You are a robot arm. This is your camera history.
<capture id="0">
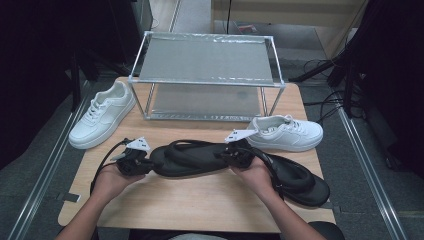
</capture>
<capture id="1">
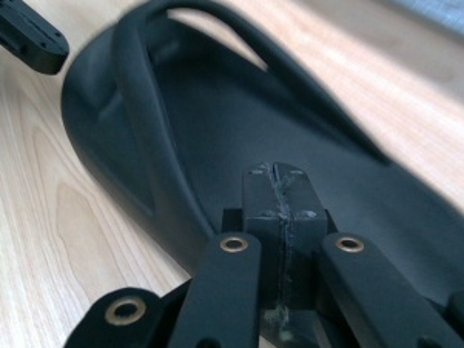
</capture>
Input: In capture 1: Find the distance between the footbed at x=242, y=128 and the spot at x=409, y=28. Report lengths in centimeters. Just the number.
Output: 13.2
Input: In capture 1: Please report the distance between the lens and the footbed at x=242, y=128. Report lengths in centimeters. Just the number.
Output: 19.7
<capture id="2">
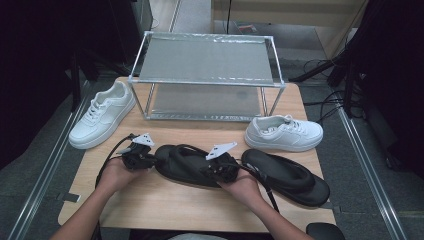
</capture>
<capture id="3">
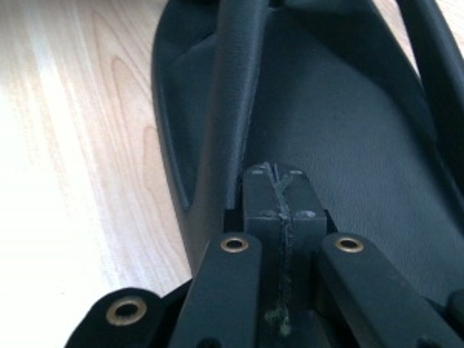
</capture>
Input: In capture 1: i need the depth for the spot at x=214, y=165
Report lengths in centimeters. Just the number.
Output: 18.8
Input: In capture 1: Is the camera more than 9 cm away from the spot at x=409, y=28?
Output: Yes
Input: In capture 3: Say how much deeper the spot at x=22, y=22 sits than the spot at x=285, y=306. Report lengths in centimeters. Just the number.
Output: 15.5
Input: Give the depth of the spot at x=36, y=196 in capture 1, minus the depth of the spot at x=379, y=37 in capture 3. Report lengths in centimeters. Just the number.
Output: 4.4
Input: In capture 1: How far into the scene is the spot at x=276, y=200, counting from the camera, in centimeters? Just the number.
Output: 8.5
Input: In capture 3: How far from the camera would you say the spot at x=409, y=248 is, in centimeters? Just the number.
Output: 11.0
